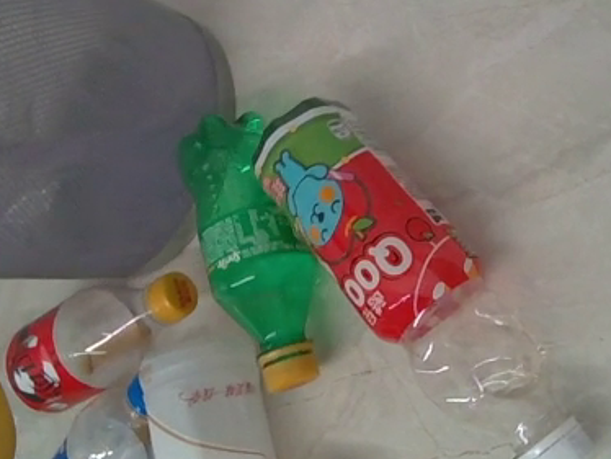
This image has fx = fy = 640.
10 centimetres forward along the gripper axis — would that still leave it short of the bottle at (399, 263)? Yes or no?
Answer: yes
